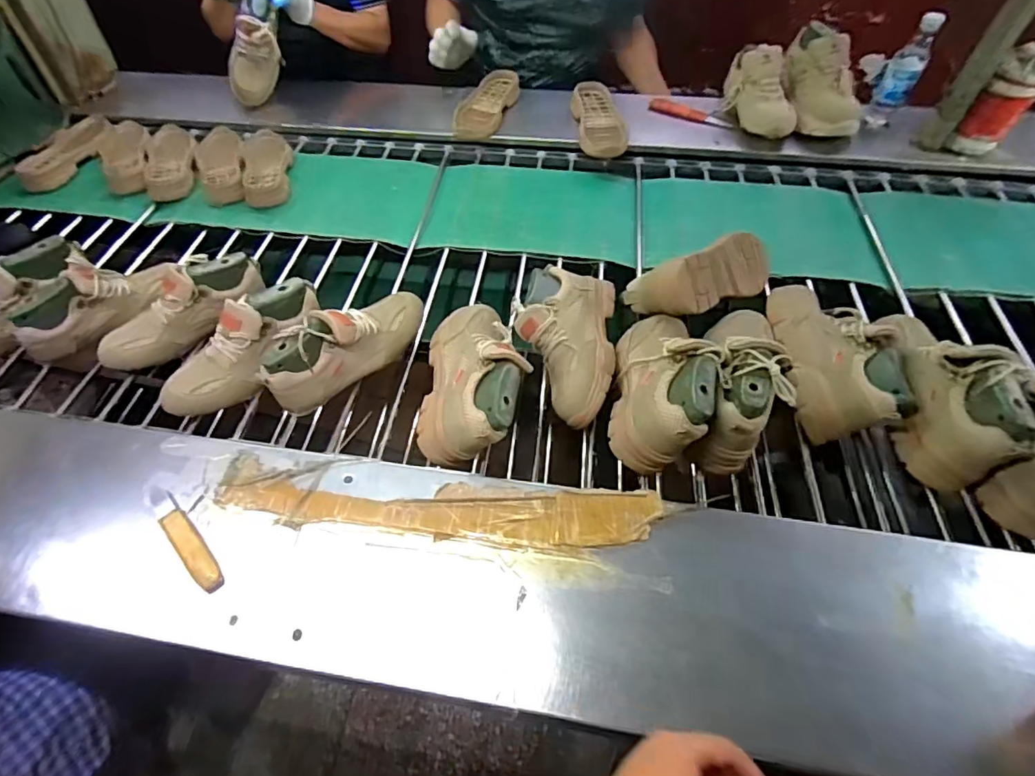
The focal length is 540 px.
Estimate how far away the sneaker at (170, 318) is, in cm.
85.1
